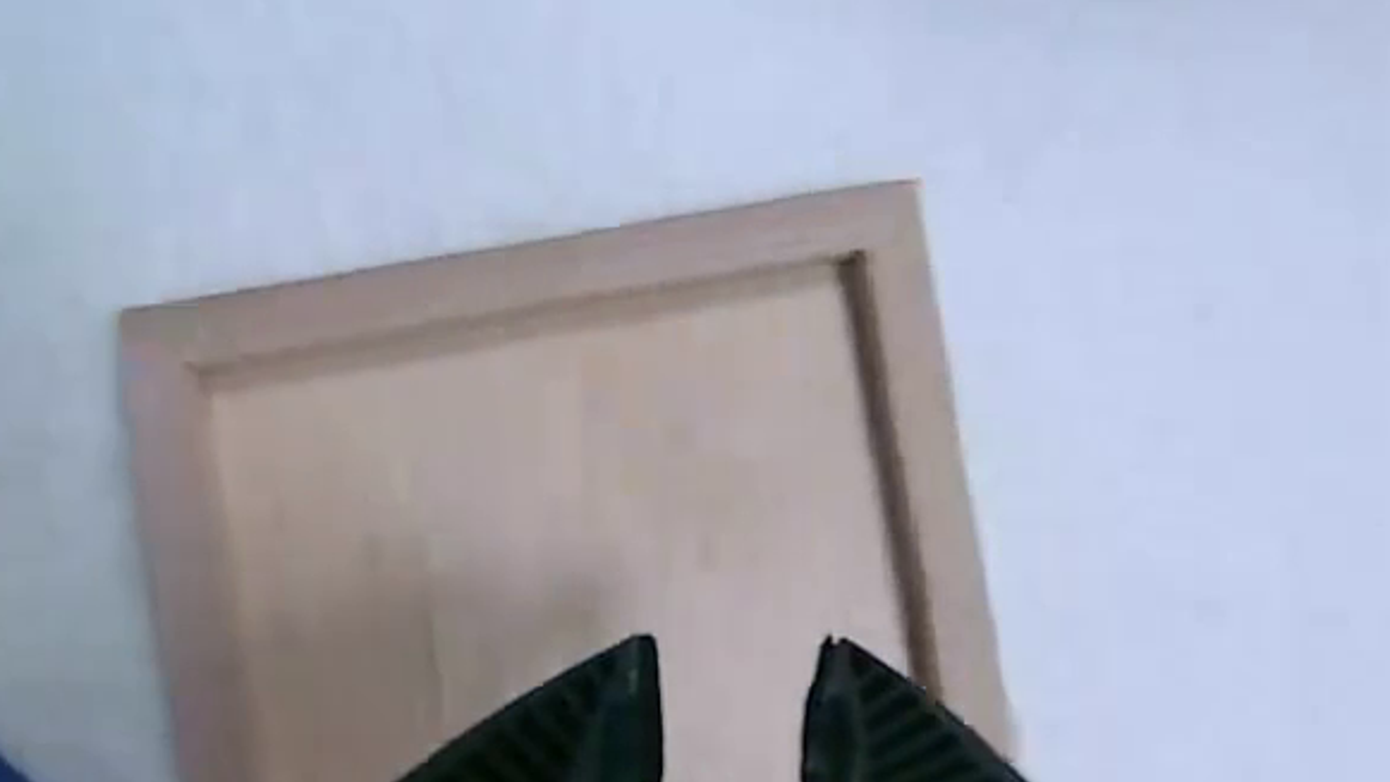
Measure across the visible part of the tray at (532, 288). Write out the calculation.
Actual size ~ 14.0 cm
Edge pixels: (170, 712), (982, 573)
Size in the image = sqrt((982 - 170)**2 + (712 - 573)**2) = 824 px
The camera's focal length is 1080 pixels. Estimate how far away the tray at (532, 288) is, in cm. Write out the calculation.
Depth = focal length * actual size / size in the image = 1080 * 14.0 / 824 = 18.3 cm
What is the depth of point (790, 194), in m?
0.194
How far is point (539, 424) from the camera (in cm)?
18.9
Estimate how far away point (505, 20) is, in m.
0.192
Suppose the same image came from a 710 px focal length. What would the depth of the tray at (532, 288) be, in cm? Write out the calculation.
Depth = focal length * actual size / size in the image = 710 * 14.0 / 824 = 12.1 cm
